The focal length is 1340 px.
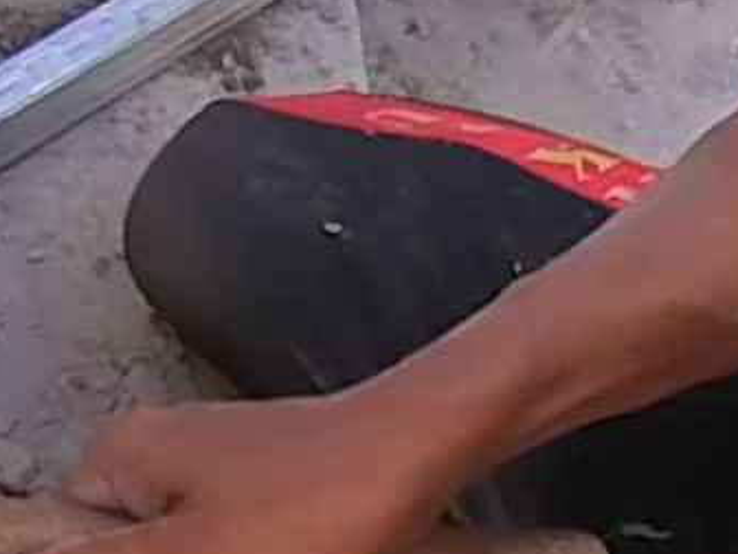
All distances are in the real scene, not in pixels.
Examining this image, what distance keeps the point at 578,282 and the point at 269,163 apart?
202 millimetres

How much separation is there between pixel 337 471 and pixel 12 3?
0.482m

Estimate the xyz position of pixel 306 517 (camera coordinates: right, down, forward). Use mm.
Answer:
(-18, 67, 375)

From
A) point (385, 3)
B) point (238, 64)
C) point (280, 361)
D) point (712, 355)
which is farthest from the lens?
point (385, 3)

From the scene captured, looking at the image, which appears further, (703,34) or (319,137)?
(703,34)

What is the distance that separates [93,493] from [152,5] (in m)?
0.395

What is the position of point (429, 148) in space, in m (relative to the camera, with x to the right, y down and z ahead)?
(0.024, -0.052, 0.548)

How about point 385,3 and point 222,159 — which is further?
point 385,3

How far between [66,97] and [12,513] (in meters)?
0.361

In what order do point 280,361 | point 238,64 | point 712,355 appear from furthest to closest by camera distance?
1. point 238,64
2. point 280,361
3. point 712,355

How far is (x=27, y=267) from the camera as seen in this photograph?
679 millimetres

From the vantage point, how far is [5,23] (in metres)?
0.754

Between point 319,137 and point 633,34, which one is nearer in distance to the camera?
point 319,137

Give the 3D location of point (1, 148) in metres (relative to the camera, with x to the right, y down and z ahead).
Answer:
(-0.193, -0.068, 0.690)

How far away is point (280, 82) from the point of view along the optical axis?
763mm

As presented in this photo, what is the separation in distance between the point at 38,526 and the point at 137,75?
394 mm

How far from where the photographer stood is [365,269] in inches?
21.48

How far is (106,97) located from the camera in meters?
0.723

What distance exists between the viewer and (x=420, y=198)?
544 millimetres

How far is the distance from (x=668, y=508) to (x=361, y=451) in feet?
0.591

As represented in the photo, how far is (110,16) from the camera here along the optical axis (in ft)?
2.357

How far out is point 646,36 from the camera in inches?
37.55

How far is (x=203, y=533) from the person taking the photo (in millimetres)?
368
